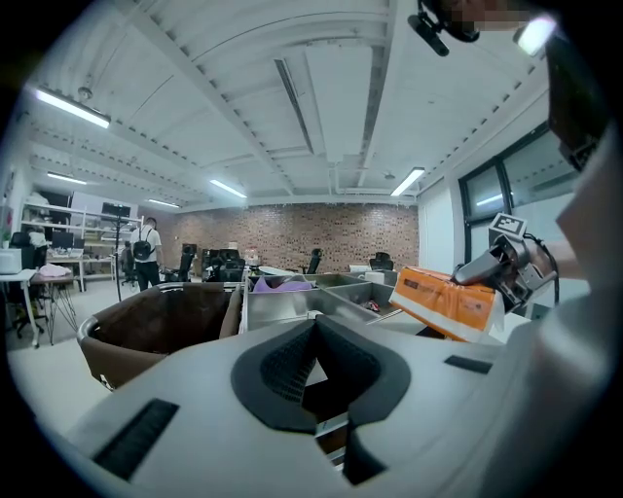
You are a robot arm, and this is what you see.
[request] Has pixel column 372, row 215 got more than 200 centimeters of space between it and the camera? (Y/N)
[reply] Y
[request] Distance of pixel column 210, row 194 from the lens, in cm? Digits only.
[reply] 403
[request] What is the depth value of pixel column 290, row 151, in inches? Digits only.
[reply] 92
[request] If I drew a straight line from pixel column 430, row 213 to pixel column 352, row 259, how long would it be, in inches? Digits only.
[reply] 88
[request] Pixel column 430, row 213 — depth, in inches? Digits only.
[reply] 114
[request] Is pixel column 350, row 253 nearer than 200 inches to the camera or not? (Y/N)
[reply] Y
